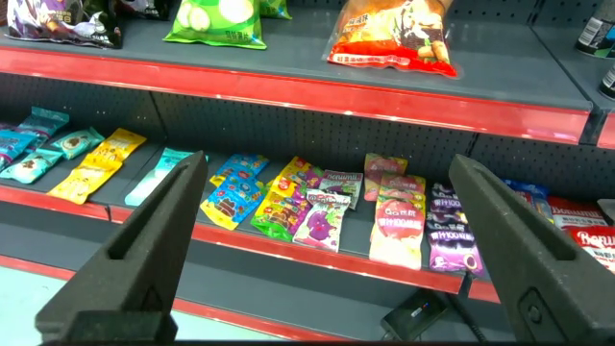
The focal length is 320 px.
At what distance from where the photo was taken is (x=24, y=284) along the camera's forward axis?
1232mm

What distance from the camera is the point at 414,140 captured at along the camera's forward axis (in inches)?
31.78

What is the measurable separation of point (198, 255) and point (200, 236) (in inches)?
15.69

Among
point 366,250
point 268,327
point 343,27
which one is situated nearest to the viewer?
point 343,27

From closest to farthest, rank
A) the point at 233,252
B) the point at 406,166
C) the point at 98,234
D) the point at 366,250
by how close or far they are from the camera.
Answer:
the point at 366,250, the point at 406,166, the point at 233,252, the point at 98,234

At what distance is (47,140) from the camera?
3.218ft

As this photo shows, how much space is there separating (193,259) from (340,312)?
53.3 cm

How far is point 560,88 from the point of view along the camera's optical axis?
0.409m

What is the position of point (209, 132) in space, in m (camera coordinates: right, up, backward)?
(-0.296, 0.147, -0.933)

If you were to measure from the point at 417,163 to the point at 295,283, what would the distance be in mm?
543

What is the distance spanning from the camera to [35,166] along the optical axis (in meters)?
0.899

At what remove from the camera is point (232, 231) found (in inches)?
28.89

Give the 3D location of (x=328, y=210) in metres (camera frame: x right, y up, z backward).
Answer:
(0.047, -0.068, -0.749)

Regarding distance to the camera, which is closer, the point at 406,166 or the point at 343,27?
the point at 343,27

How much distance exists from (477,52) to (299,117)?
452mm

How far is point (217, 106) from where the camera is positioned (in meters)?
0.869

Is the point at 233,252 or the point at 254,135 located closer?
the point at 254,135

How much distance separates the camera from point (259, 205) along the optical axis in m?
0.791

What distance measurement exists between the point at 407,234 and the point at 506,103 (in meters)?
0.390

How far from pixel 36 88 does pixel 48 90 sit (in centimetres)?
4.1

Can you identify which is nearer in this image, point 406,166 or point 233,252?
point 406,166

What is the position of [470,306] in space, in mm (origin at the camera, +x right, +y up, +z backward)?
(513, -395, -1002)

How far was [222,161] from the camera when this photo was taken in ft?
2.946
